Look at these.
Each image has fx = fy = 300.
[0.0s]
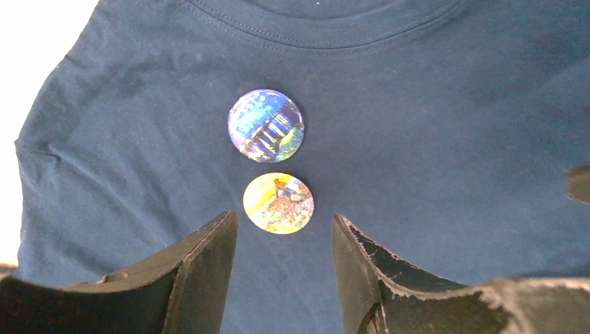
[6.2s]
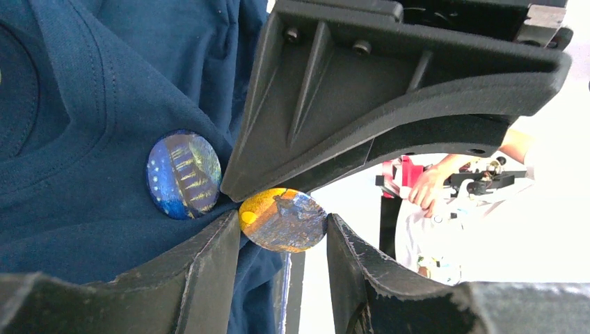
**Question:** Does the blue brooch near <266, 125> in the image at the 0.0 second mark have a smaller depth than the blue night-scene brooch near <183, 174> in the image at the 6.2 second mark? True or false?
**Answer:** false

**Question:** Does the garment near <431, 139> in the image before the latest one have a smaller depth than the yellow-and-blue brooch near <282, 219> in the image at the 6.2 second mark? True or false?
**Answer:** false

